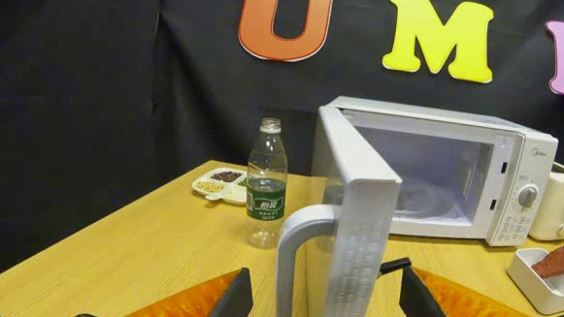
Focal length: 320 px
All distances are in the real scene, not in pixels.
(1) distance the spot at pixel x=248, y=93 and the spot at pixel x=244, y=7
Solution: Just about 11.6 inches.
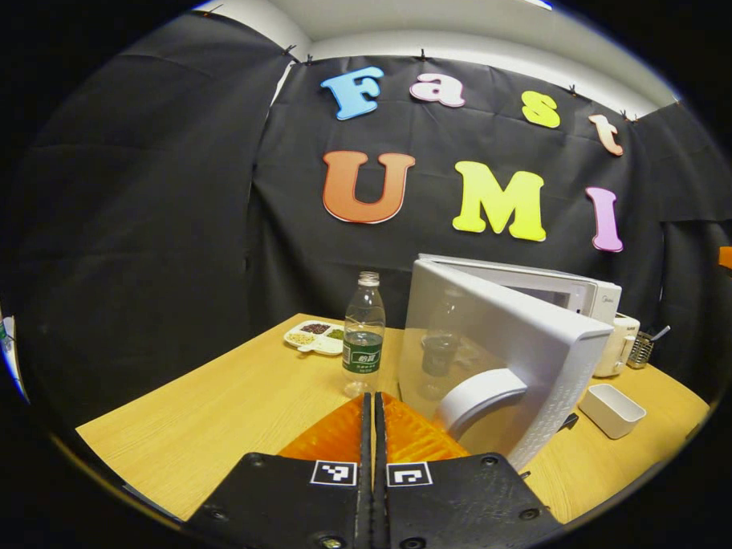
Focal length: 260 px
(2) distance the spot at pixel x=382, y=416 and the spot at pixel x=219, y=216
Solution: Just about 30.1 inches.
